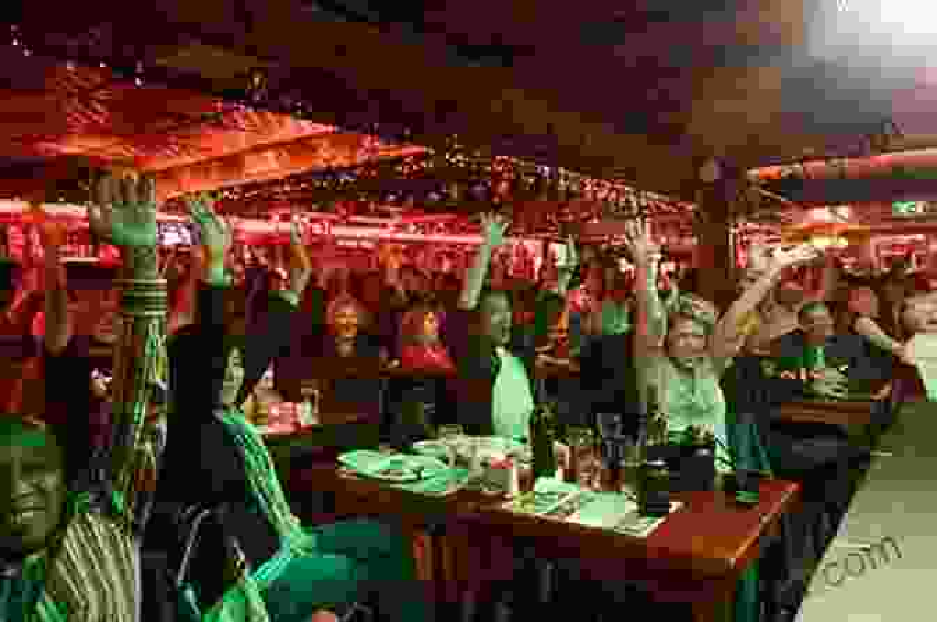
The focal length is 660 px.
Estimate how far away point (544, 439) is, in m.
2.48
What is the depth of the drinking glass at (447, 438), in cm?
295.9
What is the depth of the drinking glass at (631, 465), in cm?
233.0
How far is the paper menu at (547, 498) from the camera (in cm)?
228.9
